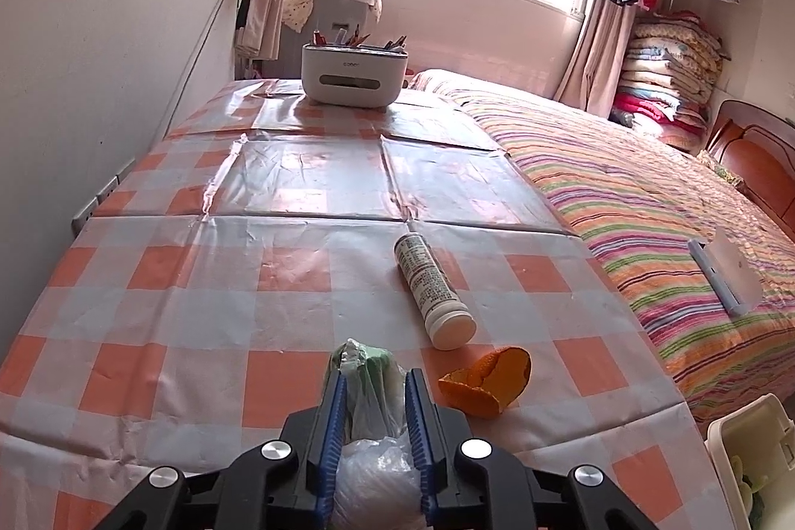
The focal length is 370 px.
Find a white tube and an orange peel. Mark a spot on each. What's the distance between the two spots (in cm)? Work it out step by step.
White tube: pixel (433, 290), depth ≈ 25.3 cm
Orange peel: pixel (487, 380), depth ≈ 20.2 cm
Offset across the image ≈ 5.7 cm
Depth offset = 25.3 - 20.2 = 5.1 cm
Straight-line distance = √(offset across the image² + depth offset²) = √(5.7² + 5.1²) = 7.6 cm
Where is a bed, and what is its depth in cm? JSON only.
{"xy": [677, 214], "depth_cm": 54.1}
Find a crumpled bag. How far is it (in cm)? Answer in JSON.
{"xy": [370, 456], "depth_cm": 9.6}
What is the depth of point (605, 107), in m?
2.10
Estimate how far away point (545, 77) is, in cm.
230.5
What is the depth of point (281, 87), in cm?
73.8
